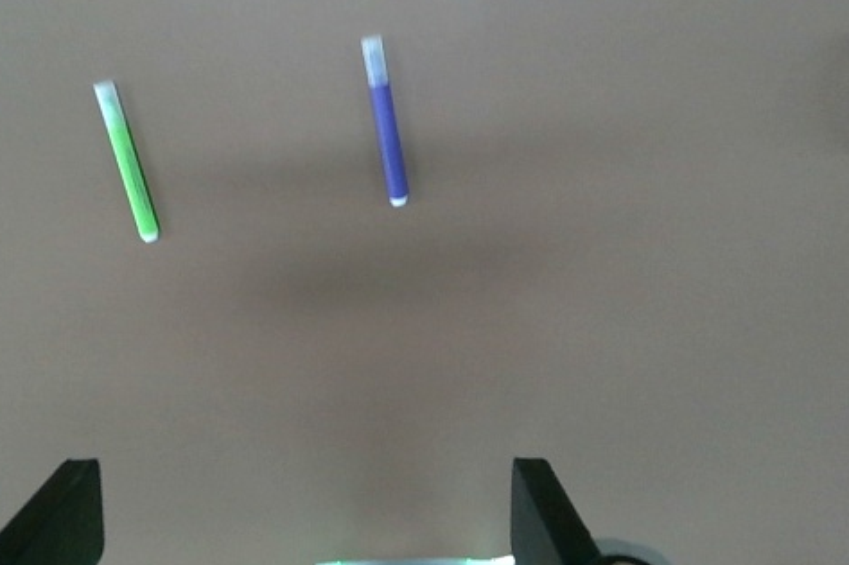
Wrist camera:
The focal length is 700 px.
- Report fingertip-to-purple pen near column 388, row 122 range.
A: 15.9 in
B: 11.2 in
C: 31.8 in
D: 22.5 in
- A
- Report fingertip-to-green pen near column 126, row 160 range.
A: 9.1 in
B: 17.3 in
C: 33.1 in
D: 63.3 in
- B
